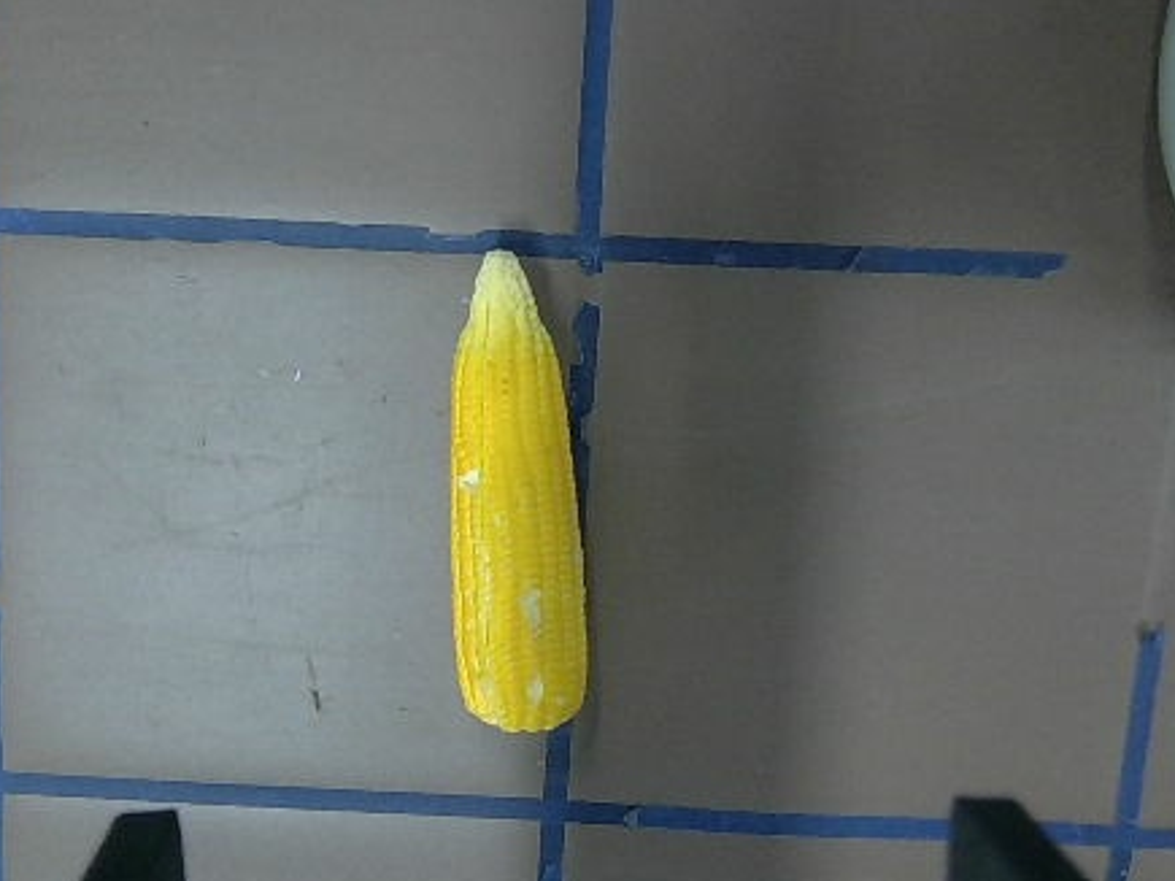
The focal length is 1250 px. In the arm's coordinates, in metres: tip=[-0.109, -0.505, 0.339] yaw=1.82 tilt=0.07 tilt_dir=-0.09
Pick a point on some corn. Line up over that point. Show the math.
Corn: pixel (522, 517)
Going straight down, the gripper lands at: (510, 404)
Error right in the image ≈ 0.004 m
Error up in the image ≈ -0.041 m
Image right, in the arm's axes = (cos(yaw), sin(yaw)) = (cos(1.82), sin(1.82)) = (-0.247, 0.969)
Image up, in the arm's axes = (-sin(yaw), cos(yaw)) = (-0.969, -0.247)
Move = error right × image right + error up × image up = 0.004 × (-0.247, 0.969) + (-0.041) × (-0.969, -0.247) = (0.039, 0.014) m
New position = tip + move = (-0.109, -0.505) + (0.039, 0.014) = (-0.070, -0.491) m
Length of the move = √(0.039² + 0.014²) = 0.041 m
Lined up already (within 0.02 m)? 0.041 ≥ 0.02, so no
